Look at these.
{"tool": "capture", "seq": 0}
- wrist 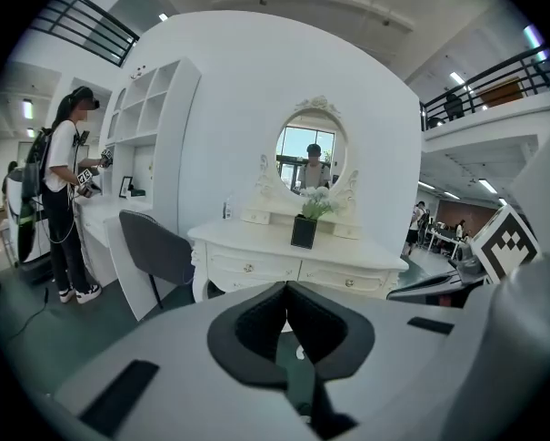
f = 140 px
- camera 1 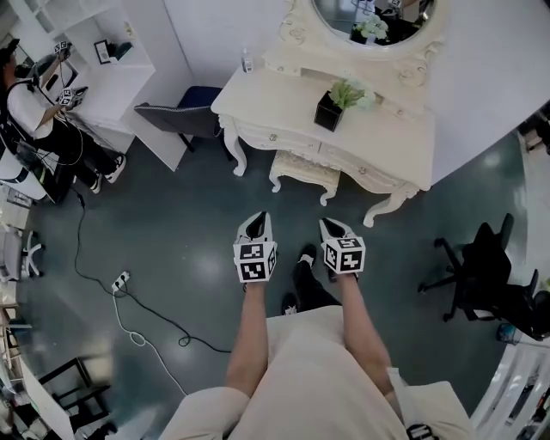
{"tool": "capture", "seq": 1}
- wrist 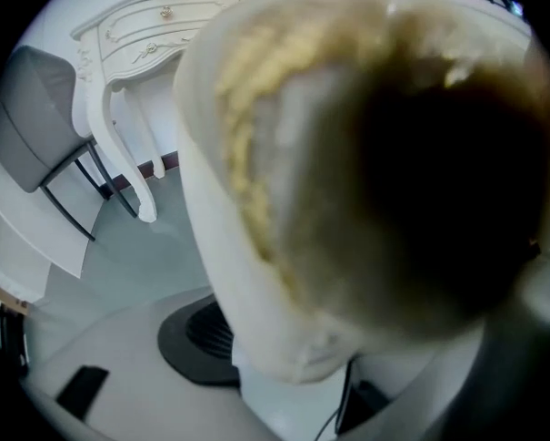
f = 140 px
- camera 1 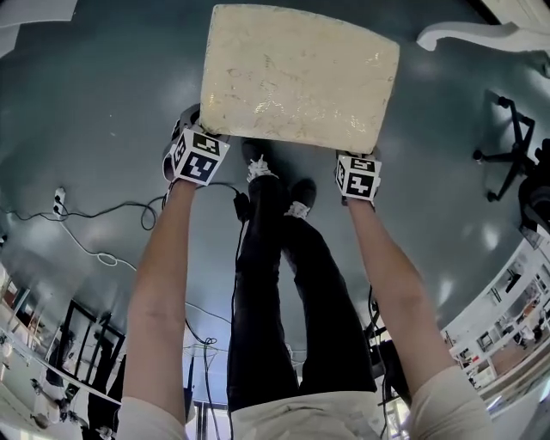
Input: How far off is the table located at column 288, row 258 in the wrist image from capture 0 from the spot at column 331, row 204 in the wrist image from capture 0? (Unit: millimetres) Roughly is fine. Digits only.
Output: 274
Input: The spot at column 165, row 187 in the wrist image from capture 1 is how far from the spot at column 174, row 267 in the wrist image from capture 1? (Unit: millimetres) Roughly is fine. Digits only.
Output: 464
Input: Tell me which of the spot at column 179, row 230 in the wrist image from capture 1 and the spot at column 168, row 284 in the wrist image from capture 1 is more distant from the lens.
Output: spot at column 179, row 230 in the wrist image from capture 1
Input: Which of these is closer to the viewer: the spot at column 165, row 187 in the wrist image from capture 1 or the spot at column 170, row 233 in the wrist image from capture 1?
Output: spot at column 170, row 233 in the wrist image from capture 1
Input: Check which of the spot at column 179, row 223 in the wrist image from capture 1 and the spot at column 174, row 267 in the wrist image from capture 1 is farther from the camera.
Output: spot at column 179, row 223 in the wrist image from capture 1
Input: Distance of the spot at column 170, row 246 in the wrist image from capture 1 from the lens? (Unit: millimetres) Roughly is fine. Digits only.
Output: 435
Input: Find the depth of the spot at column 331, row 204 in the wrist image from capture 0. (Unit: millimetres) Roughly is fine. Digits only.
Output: 519
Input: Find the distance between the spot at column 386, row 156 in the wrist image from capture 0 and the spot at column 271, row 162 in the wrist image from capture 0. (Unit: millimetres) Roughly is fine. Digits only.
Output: 793
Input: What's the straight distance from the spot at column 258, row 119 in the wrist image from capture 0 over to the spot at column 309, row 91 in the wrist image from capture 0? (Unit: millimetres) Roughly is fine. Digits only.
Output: 389
